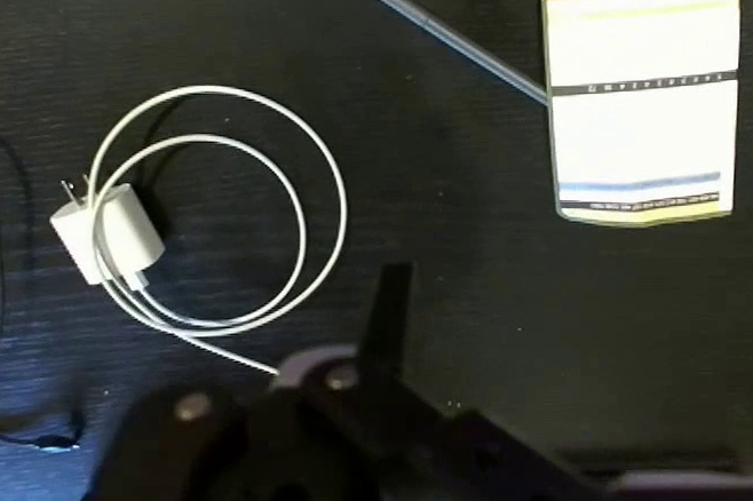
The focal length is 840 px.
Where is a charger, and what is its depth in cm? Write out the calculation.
Location: (135, 244)
Edges: (71, 255), (144, 210)
Apparent size = sqrt((144 - 71)^2 + (255 - 210)^2) = 86 px
Physical size ≈ 4.6 cm
Distance from the camera = focal length * physical size / apparent size = 840 * 4.6 / 86 = 44.9 cm
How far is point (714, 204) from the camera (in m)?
0.485
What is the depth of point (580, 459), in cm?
56.5
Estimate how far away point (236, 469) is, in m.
0.105
